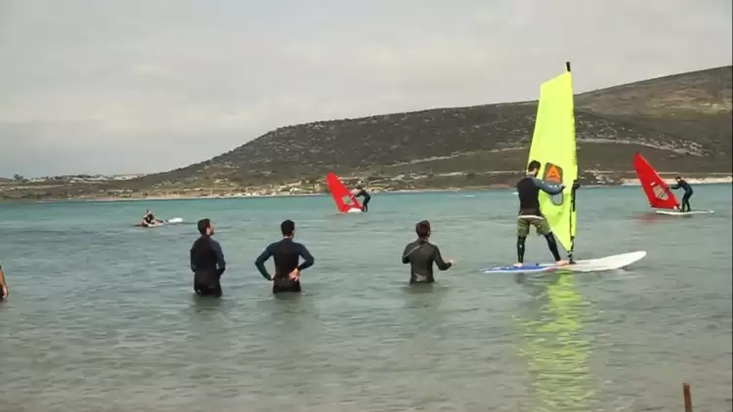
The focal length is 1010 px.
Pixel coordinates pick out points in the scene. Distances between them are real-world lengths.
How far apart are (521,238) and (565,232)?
782 millimetres

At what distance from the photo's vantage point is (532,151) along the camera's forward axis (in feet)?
58.9

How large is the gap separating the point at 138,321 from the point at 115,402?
516cm

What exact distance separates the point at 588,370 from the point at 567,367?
242mm

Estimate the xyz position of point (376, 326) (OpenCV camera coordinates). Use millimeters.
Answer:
(125, 1466, 12281)

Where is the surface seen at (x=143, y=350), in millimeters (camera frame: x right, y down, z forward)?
(-2499, 1624, 11312)

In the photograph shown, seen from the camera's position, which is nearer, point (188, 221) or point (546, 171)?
point (546, 171)

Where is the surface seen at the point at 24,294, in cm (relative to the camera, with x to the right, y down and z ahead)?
(-588, 152, 1739)

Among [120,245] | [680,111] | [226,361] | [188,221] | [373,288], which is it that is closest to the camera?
[226,361]

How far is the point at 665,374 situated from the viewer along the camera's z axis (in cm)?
844

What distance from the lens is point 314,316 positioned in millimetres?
13469

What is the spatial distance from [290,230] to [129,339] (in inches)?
107

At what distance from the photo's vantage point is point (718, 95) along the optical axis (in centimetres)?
545

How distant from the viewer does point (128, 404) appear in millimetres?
8648

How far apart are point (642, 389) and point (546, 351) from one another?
190 centimetres

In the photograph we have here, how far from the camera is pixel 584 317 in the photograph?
12.1m

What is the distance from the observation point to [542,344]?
1037cm

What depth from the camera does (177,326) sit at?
1309cm

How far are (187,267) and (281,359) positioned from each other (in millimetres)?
13241

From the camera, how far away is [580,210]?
54.0 m

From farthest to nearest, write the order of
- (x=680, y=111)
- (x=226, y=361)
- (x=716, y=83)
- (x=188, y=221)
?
1. (x=680, y=111)
2. (x=188, y=221)
3. (x=226, y=361)
4. (x=716, y=83)

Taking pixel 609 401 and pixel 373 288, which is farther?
pixel 373 288

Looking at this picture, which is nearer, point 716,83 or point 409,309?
point 716,83
